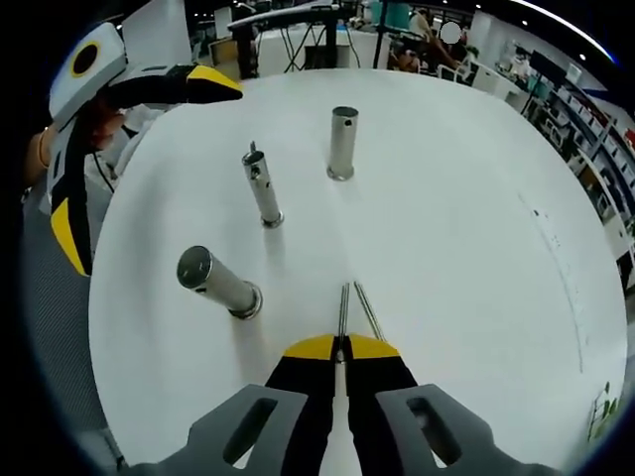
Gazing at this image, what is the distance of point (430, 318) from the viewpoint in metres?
0.128

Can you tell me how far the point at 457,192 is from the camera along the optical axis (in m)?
0.186

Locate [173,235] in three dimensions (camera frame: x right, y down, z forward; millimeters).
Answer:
(-145, -6, 152)

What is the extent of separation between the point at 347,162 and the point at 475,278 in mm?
146

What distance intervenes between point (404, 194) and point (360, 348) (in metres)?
0.139

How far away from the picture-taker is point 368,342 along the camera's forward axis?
0.097 meters

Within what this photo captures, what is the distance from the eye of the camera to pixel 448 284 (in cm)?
14.0

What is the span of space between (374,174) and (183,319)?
0.207 metres

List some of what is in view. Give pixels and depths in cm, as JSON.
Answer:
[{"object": "cotter pin", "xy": [344, 309], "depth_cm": 13.1}]

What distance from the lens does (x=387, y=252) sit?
152 millimetres

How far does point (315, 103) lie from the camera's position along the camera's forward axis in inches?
10.34

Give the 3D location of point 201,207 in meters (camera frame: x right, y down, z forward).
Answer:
(-0.120, -0.032, 0.167)

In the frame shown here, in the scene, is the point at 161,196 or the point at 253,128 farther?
the point at 253,128

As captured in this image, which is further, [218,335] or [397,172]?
[397,172]

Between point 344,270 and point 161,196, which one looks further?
point 161,196

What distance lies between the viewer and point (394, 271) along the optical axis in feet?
0.475

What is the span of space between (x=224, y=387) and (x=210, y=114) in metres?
0.373

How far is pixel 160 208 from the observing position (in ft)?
0.546
